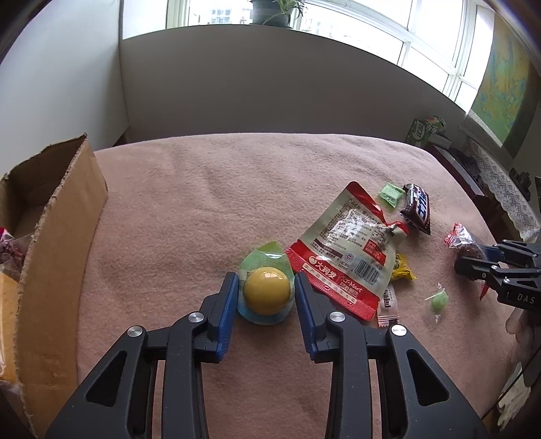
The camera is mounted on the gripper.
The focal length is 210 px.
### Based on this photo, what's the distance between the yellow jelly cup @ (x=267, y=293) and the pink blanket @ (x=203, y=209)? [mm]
89 mm

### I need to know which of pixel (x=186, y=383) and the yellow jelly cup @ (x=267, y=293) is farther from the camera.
the yellow jelly cup @ (x=267, y=293)

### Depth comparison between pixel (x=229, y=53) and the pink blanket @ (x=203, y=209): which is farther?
pixel (x=229, y=53)

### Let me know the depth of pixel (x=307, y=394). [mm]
87 mm

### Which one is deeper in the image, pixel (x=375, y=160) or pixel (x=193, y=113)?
pixel (x=193, y=113)

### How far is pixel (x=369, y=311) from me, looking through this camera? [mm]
118 mm

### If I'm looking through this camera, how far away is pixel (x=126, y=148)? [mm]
206 mm

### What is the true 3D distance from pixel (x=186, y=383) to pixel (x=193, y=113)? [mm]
671 mm

